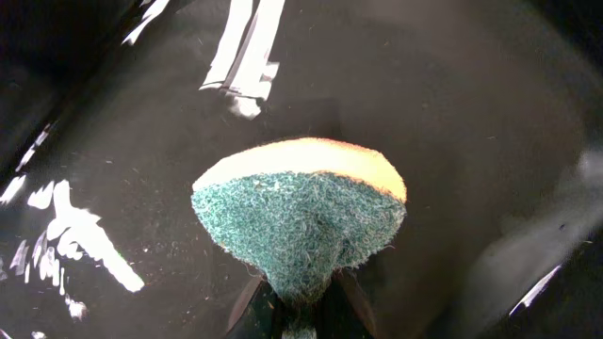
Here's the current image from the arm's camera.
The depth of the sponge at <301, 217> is 7.2 centimeters.
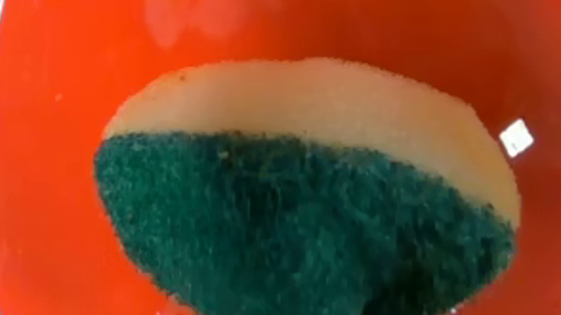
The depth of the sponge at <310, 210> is 6.8 centimeters.
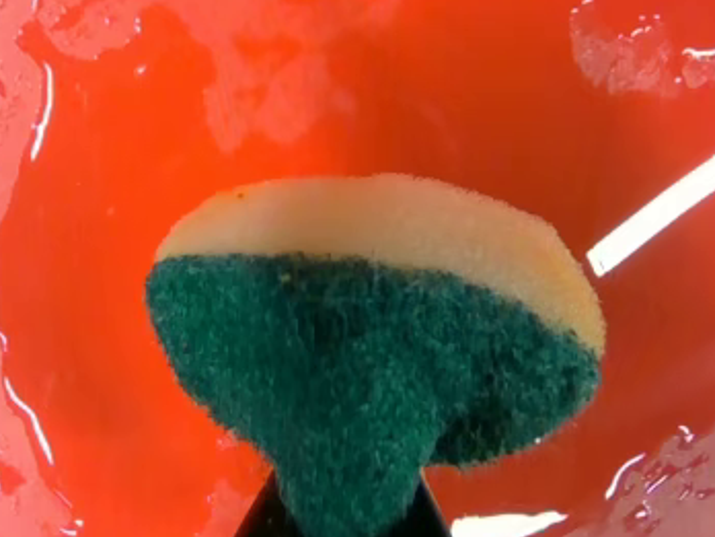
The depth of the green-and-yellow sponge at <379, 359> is 6.9 centimeters.
